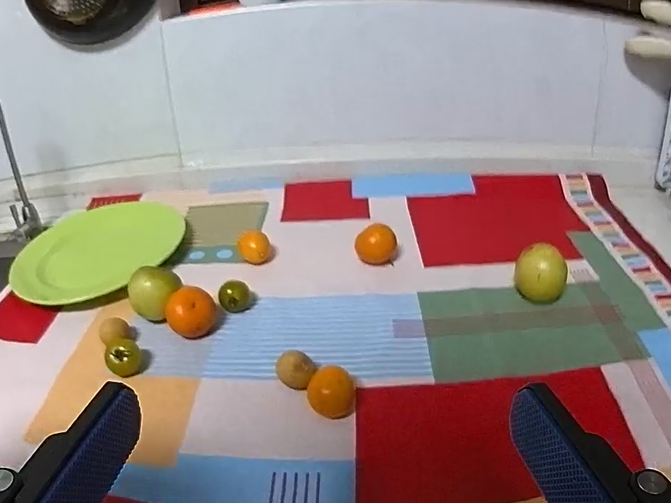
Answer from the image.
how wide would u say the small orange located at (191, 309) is 0.04 m
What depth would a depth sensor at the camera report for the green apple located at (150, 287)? 0.36 m
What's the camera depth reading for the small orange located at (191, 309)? 0.34 m
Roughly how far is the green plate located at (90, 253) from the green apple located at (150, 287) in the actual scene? 0.19 m
